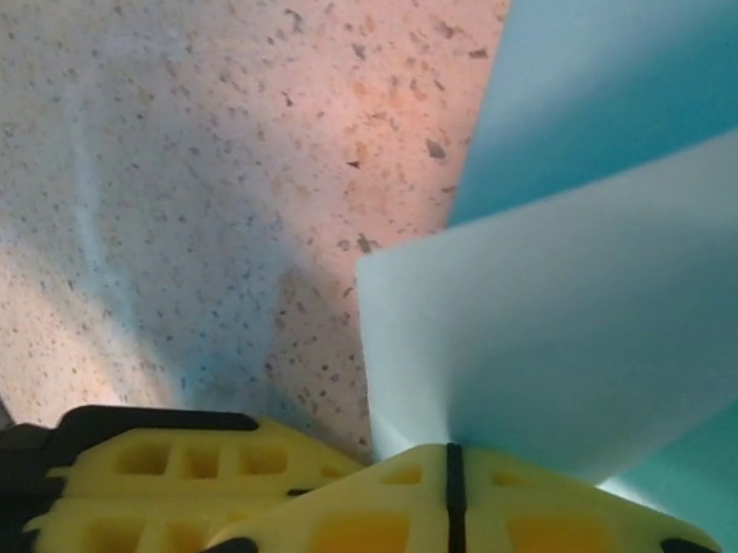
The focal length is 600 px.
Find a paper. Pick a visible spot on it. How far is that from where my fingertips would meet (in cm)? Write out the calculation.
Where the fingertips would meet: at (456, 475), depth ≈ 9.3 cm
Paper: at (570, 330), depth ≈ 8.5 cm
Forward = object depth - fingertip depth = 8.5 - 9.3 = -0.8 cm
Right of the fingertips ≈ 1.6 cm
Down from the fingertips ≈ -2.4 cm
Total distance = sqrt(forward^2 + right^2 + down^2) = sqrt((-0.8)^2 + 1.6^2 + (-2.4)^2) = 3.0 cm
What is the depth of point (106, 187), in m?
0.18
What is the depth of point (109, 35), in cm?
15.8
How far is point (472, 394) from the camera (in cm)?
9.5
